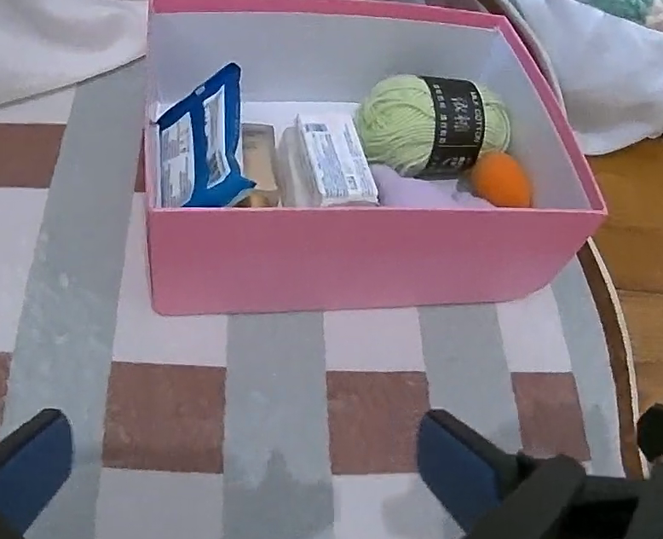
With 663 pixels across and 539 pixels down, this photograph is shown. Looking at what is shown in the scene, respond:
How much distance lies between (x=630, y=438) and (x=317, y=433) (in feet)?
0.780

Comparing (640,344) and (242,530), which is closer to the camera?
(242,530)

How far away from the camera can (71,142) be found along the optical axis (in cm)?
46.0

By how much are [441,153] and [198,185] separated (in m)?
0.183

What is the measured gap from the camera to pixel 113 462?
0.338m

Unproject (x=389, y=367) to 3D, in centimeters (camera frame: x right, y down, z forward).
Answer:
(3.9, 6.3, 41.3)

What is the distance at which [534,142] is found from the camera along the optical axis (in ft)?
1.506

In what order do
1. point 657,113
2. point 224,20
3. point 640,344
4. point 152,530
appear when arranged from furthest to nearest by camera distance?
1. point 657,113
2. point 640,344
3. point 224,20
4. point 152,530

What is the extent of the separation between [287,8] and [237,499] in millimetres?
340

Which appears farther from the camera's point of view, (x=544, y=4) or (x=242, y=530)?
(x=544, y=4)

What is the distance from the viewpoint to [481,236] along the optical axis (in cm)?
37.5

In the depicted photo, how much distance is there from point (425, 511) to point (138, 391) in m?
0.189

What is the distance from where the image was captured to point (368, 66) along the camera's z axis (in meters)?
0.504

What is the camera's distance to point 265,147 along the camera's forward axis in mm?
448

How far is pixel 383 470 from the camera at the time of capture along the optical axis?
37.3cm

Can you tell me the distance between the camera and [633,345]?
0.476 m

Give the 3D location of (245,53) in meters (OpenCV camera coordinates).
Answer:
(-0.064, -0.169, 0.473)

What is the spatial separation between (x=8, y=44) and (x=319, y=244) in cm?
30.8

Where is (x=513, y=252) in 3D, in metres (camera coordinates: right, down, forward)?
(0.117, -0.011, 0.398)

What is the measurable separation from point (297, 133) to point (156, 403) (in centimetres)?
21.1

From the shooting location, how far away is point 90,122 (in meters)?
0.473

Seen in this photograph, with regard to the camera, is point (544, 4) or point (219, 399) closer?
point (219, 399)

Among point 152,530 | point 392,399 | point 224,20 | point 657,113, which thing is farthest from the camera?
point 657,113
